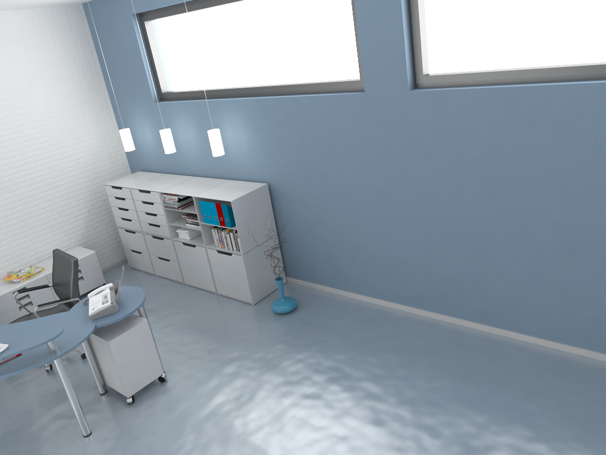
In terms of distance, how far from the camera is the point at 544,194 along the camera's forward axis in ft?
12.0

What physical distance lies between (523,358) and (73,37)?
588cm

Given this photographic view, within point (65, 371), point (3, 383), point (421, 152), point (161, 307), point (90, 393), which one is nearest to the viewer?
point (65, 371)

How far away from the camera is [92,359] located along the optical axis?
4.29 meters

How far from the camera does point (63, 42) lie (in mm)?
6108

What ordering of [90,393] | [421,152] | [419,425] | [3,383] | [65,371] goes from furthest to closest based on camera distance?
[3,383] → [90,393] → [421,152] → [65,371] → [419,425]

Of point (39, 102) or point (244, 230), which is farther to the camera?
point (39, 102)

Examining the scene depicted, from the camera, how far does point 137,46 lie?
5875 millimetres

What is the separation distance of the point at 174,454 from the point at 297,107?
9.84ft

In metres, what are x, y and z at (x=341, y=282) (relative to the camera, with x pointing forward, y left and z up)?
(5.27, -0.39, -0.55)

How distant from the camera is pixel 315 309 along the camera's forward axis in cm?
514

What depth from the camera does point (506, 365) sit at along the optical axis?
3.95 m

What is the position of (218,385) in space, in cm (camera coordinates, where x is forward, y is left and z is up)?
(428, 69, -129)

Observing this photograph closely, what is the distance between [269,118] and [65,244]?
3191 millimetres

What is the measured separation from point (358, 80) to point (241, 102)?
1.36 m

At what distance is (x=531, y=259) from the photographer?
3.90 m

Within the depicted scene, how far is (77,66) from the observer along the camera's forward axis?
247 inches

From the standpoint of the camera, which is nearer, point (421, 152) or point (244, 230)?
point (421, 152)

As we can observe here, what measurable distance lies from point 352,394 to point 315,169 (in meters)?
2.06

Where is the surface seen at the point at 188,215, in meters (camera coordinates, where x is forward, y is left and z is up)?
(5.59, 1.22, 0.13)

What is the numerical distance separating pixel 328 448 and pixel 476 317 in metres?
1.74

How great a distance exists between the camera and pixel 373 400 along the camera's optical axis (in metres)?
3.84

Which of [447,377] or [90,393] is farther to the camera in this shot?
[90,393]
